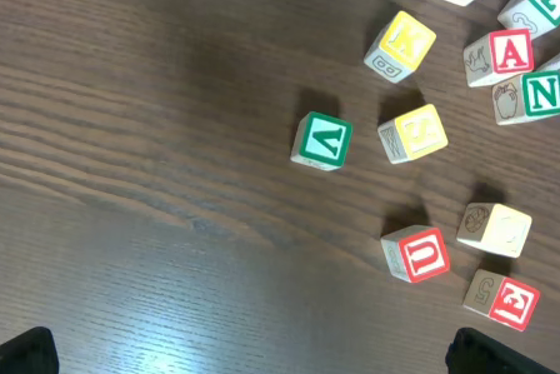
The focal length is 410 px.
Prompt: From the camera's viewpoint, would 'go left of the yellow block located at (409,39)' be a good hint for finding the pale block located at (323,139)?
Response: yes

Prompt: If I poke the right side of the pale block located at (323,139), as seen in the image, does it move closer to the yellow block located at (409,39)?
Response: no

